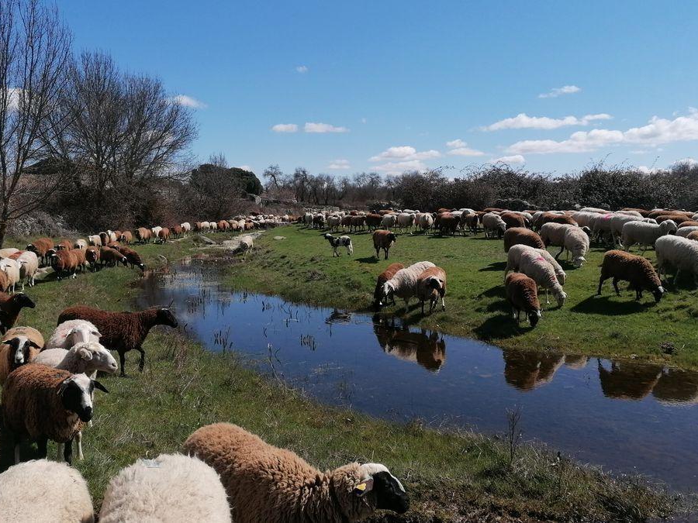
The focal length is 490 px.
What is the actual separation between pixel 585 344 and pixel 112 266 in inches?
884

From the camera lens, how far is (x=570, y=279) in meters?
17.7

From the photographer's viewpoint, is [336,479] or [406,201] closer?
[336,479]

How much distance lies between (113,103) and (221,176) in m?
21.6

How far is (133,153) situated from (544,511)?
148ft

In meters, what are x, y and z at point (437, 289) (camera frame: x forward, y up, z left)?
(15.81, -0.89, -2.81)

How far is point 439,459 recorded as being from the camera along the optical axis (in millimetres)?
7415

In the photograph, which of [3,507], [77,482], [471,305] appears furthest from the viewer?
[471,305]

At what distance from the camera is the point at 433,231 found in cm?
3540

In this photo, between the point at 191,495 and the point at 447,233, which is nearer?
the point at 191,495

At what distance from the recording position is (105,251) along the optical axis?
981 inches

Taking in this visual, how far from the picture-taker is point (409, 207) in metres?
53.5

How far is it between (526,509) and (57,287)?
61.0 feet

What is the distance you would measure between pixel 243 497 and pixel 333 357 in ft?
26.7

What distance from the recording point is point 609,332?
13.0m

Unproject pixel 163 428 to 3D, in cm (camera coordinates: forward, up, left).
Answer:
(735, -253, 281)

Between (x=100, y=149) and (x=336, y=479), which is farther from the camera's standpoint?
(x=100, y=149)

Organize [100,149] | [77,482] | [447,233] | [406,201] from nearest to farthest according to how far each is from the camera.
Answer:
[77,482]
[447,233]
[100,149]
[406,201]

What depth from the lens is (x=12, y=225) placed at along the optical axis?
28823mm

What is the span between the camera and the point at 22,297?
11680mm

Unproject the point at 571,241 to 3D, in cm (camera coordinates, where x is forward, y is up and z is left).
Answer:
(2021, 82, -900)

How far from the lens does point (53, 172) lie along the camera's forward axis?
1487 inches

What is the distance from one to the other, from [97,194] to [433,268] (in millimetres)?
33629
